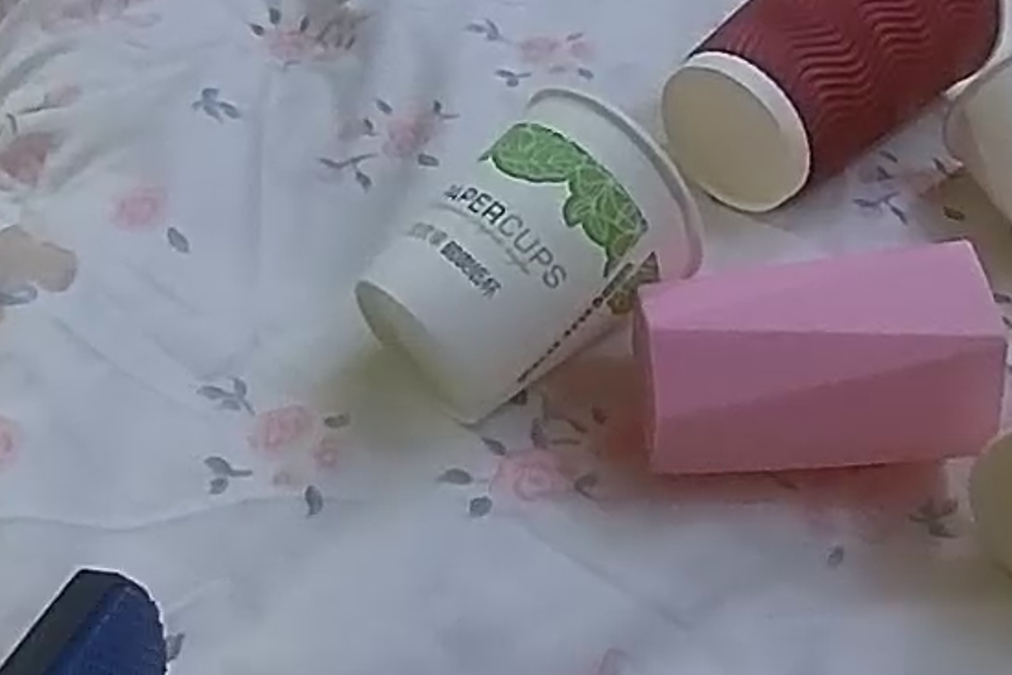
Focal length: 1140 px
**Does the dark red ribbed cup at (834,48) need to move down or up in the image so that it reaches the pink faceted cup at (821,362)?**
down

**Would a 0.09 meters gap between the fingers be too small for the pink faceted cup at (821,362)?**
no

